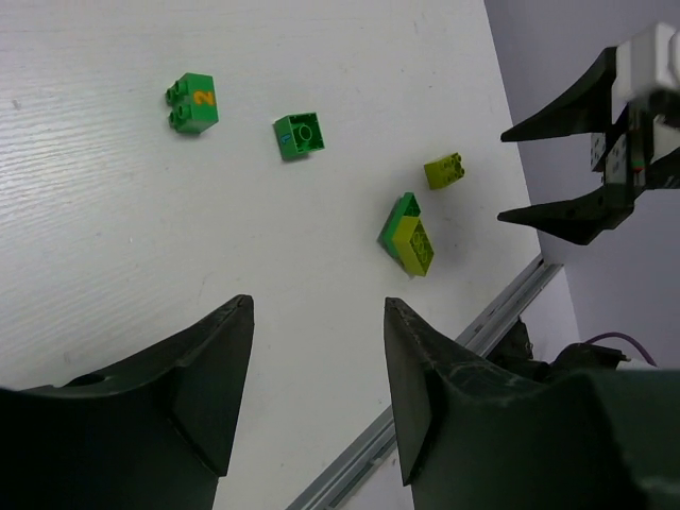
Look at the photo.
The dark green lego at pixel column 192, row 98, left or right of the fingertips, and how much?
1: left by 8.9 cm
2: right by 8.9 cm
1

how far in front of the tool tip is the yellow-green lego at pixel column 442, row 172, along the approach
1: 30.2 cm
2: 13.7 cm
1

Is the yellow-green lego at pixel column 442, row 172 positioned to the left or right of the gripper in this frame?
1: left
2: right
2

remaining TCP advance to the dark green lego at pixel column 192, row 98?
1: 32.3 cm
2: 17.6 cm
2

